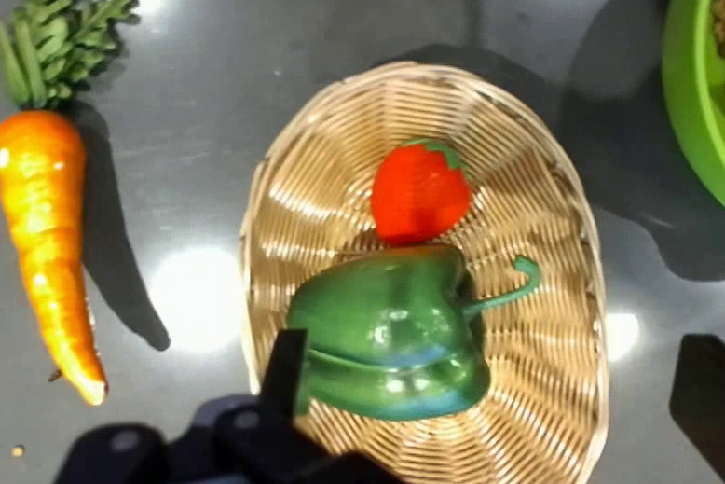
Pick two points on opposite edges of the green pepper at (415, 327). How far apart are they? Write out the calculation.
Real size ~ 7.0 cm
Endpoints: (410, 248), (421, 419)
Apparent size = sqrt((421 - 410)**2 + (419 - 248)**2) = 171 px
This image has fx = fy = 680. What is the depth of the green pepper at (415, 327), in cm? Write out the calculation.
Depth = focal length * real size / apparent size = 680 * 7.0 / 171 = 27.8 cm
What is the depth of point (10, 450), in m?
0.380
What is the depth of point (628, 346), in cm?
35.7
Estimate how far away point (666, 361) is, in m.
0.357
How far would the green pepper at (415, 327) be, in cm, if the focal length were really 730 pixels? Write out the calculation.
Depth = focal length * real size / apparent size = 730 * 7.0 / 171 = 29.9 cm
